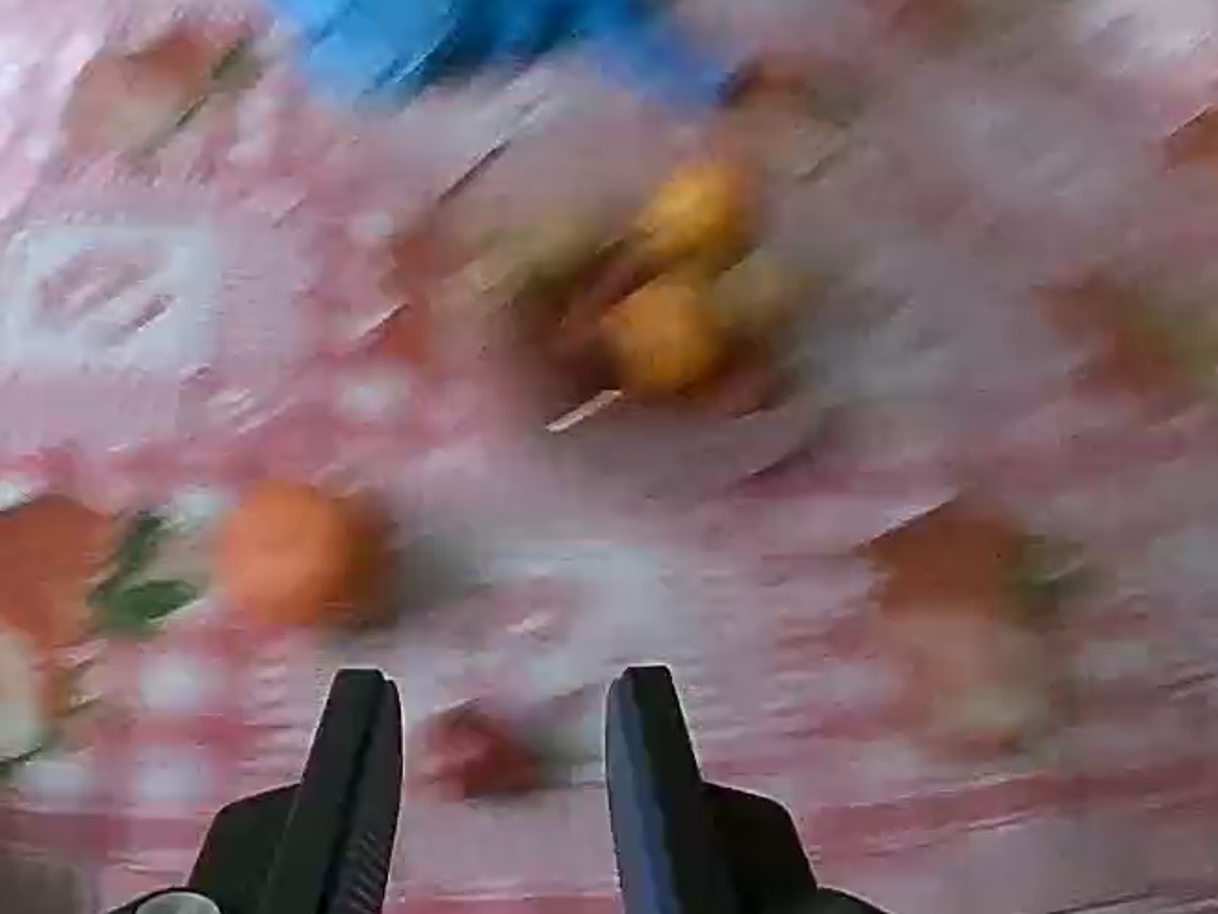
To pick up the small yellow fruit at column 663, row 333, how wide is it across in centimetres? Just the number.
Answer:
3.3
